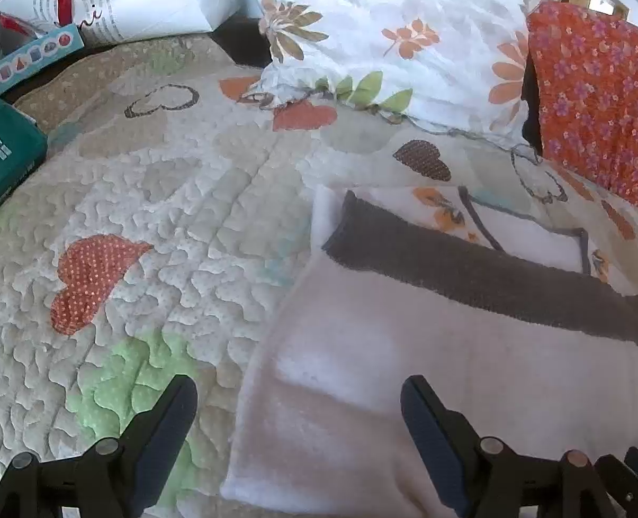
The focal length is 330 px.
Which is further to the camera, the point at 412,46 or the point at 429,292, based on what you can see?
the point at 412,46

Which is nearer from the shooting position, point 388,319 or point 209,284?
point 388,319

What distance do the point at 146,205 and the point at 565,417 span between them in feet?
1.218

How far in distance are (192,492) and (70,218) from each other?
0.245 metres

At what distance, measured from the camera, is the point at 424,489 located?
0.127m

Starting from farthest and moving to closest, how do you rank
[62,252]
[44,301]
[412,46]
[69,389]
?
[412,46], [62,252], [44,301], [69,389]

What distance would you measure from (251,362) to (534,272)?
243 millimetres

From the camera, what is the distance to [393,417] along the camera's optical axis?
0.498 feet

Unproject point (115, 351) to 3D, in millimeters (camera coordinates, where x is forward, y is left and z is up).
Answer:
(161, 121, -53)

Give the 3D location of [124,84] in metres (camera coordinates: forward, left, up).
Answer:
(0.406, 0.307, 0.296)

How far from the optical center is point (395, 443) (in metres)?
0.141

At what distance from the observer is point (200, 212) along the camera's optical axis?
25.3cm

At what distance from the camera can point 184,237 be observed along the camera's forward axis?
0.765ft

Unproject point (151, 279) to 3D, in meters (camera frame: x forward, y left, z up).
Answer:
(0.200, 0.113, -0.012)

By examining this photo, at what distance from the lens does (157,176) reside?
0.276m

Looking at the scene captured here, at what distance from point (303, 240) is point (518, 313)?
175mm

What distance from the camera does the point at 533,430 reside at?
0.512ft

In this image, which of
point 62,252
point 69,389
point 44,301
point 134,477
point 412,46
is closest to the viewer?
point 134,477

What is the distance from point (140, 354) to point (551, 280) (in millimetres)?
324

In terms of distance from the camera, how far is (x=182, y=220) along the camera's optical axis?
24.3 cm

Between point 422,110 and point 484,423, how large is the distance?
39.4 centimetres

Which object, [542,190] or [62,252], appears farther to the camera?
[542,190]

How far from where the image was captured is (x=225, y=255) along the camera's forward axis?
9.10 inches
